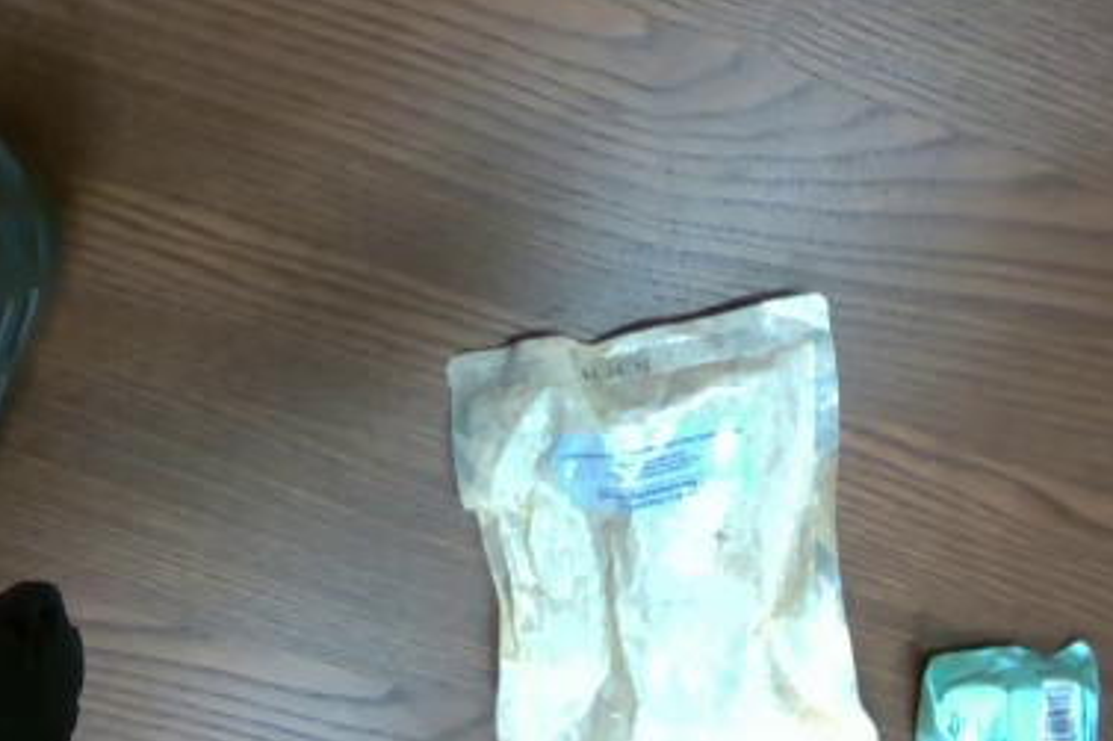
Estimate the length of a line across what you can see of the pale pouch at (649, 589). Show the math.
Actual span ≈ 13.4 cm
Edges: (503, 608), (837, 565)
Apparent span = √((837 - 503)² + (608 - 565)²) = 337 px
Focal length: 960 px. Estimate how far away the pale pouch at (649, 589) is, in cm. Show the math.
Depth = focal length · actual span / apparent span = 960 · 13.4 / 337 = 38.2 cm
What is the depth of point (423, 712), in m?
0.39
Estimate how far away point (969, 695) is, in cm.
39.2
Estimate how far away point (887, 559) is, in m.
0.40
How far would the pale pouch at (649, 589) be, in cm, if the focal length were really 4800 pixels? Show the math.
Depth = focal length · actual span / apparent span = 4800 · 13.4 / 337 = 190.9 cm
